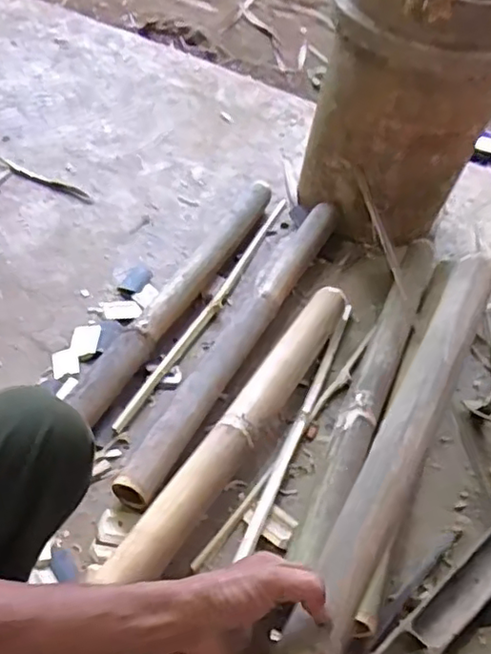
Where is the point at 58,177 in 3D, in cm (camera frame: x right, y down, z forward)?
(-34.8, -25.8, 115.5)

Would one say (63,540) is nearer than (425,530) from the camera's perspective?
Yes

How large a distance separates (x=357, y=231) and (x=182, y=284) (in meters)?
0.353

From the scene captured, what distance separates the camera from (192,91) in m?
1.424

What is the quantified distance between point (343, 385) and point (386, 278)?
255 mm

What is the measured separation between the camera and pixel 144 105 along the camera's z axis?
1364 millimetres

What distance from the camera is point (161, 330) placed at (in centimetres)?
87.3

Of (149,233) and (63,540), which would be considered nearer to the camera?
(63,540)

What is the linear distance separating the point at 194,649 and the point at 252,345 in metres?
0.503

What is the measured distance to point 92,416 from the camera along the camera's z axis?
746mm

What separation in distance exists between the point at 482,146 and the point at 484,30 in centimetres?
95.6

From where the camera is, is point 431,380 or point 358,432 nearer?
point 431,380

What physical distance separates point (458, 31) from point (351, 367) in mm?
439

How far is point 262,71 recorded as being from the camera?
81.09 inches

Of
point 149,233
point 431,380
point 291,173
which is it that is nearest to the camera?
point 431,380

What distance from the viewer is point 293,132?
1.405 metres

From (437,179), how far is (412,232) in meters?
0.112

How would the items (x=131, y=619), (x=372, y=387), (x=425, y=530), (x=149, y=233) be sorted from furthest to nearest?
(x=149, y=233)
(x=372, y=387)
(x=425, y=530)
(x=131, y=619)

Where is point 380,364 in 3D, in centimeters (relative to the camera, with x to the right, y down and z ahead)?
(17.7, 6.2, 86.7)

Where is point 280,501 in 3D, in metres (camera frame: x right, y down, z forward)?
(0.042, 0.221, 0.742)

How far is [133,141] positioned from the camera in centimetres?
129.4

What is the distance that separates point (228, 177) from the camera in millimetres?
1242

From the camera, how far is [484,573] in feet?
2.262
